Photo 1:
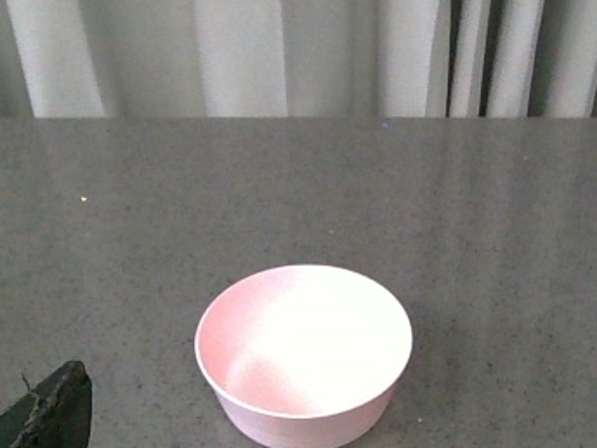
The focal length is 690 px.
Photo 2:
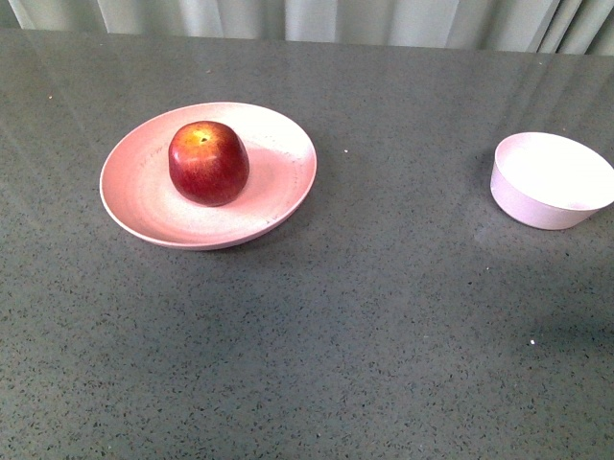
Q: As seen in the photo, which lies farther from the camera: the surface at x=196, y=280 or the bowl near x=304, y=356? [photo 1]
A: the surface at x=196, y=280
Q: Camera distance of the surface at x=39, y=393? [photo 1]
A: approximately 8.9 centimeters
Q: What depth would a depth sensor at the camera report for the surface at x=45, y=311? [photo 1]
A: approximately 47.1 centimeters
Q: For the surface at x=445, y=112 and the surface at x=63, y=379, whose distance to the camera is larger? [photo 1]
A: the surface at x=445, y=112
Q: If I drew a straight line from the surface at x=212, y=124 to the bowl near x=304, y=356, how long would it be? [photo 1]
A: approximately 36.6 centimeters
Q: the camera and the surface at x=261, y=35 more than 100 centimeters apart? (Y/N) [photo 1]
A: N
